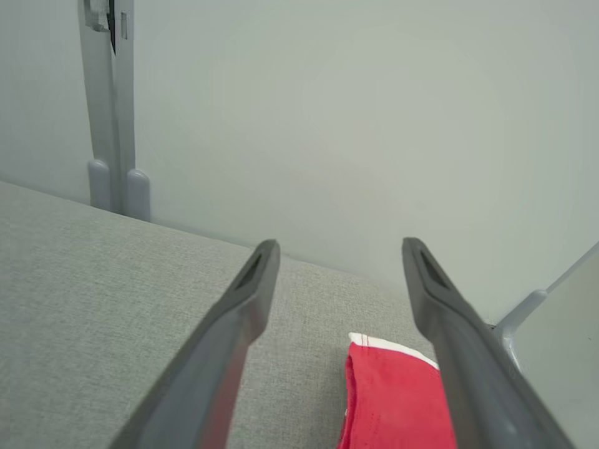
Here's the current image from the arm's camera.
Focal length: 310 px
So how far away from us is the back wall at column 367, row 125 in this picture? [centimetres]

Looks like 51.5 centimetres.

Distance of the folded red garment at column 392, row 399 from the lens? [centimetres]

21.4 centimetres.

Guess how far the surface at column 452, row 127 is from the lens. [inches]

It's about 19.8 inches away.

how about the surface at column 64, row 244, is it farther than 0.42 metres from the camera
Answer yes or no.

No

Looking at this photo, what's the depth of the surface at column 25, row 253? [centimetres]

It's about 27.2 centimetres away.

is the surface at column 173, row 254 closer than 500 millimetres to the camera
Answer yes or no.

Yes

